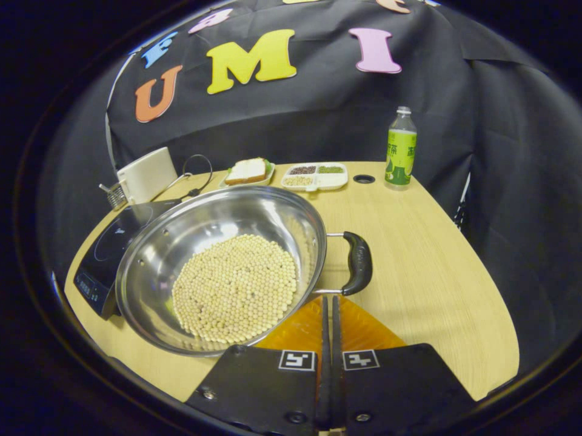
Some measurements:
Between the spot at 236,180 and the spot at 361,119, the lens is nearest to the spot at 236,180.
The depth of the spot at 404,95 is 48.6cm.
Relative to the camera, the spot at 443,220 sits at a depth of 26.6cm.
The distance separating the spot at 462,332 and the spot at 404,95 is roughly 79.1cm.
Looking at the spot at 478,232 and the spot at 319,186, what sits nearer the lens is the spot at 319,186.
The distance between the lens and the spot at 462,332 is 10.7cm.
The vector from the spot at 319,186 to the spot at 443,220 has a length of 26.8cm.
